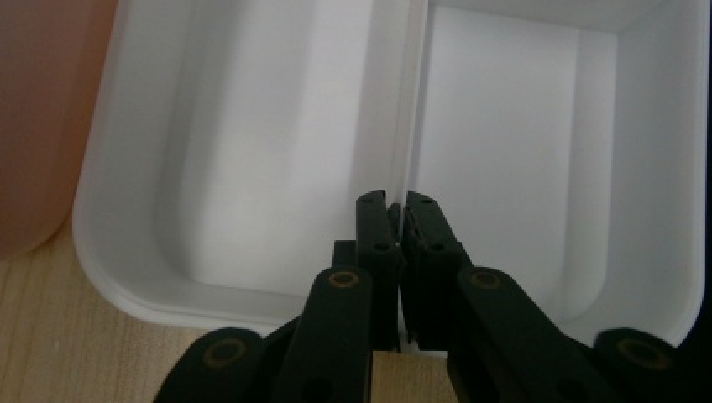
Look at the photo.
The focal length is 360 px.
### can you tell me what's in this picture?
a black gripper is held over a white plastic container split into two sections, on a light wooden surface with something orange-pink at the left edge.

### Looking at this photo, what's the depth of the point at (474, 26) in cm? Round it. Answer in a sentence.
It's roughly 13 cm from the lens.

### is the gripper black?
yes, the gripper is black.

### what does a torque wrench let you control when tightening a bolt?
how tight the bolt gets

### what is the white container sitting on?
it's sitting on a light wooden surface.

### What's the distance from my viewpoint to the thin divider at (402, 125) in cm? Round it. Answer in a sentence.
The depth is 12 cm.

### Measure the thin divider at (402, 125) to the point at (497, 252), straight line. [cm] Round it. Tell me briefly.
About 5 cm apart.

